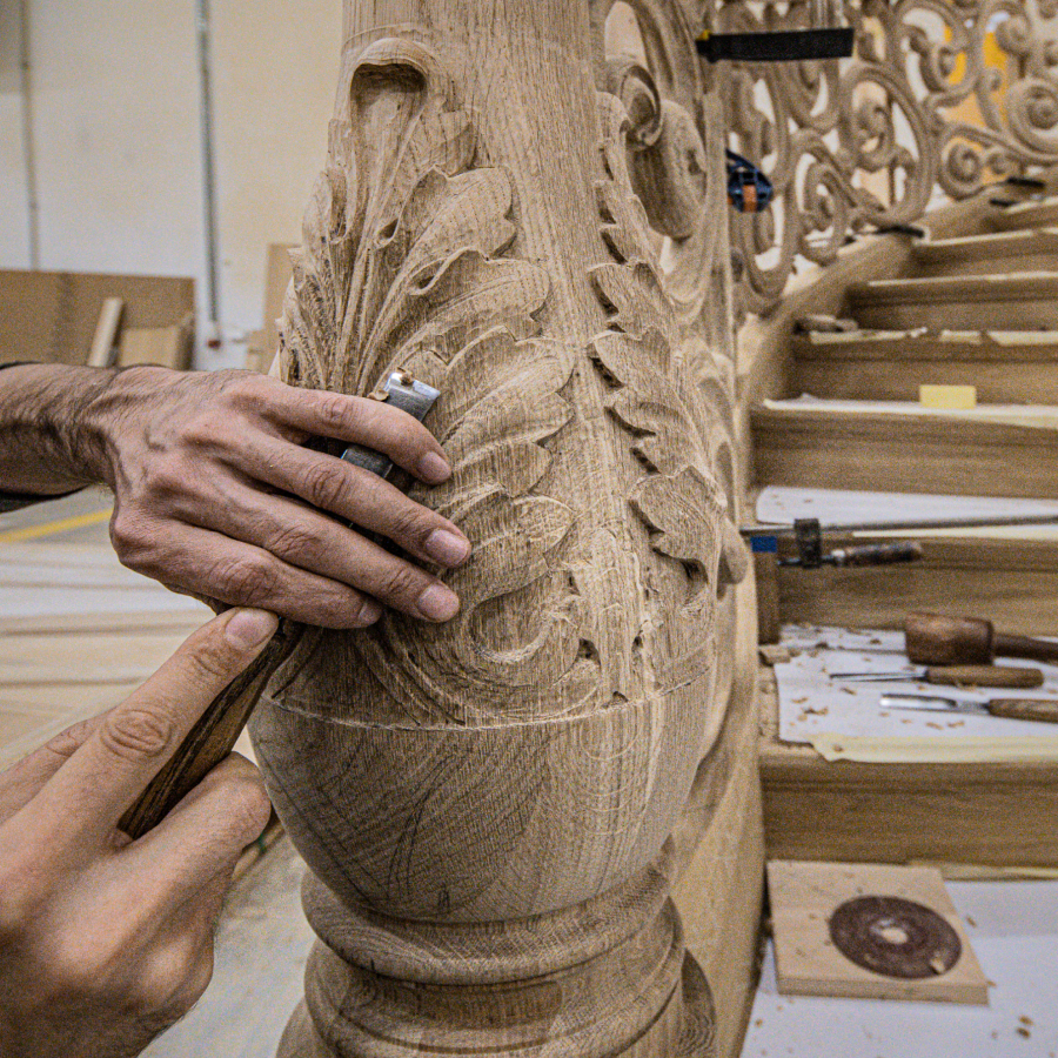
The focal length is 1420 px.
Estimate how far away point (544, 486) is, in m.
0.703
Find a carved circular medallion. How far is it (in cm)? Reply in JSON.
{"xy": [895, 937], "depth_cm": 106.5}
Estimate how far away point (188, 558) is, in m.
0.673
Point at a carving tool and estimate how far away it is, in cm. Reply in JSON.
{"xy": [263, 668], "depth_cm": 67.7}
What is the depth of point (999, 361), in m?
1.518
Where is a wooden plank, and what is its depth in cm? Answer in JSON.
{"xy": [871, 933], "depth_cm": 107.0}
